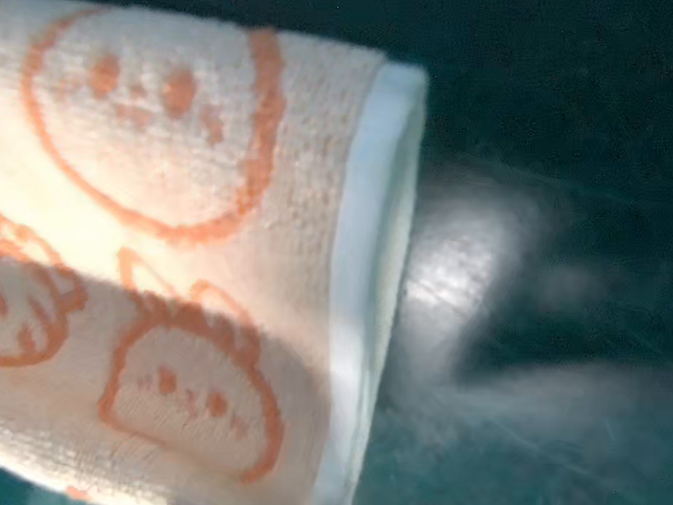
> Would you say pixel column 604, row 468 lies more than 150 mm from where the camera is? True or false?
False
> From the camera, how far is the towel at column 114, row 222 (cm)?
9.0 cm or so.
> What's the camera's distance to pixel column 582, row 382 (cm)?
Pixel column 582, row 382 sits about 9.6 cm away.
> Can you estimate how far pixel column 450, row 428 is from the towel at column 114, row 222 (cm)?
roughly 8.4 cm
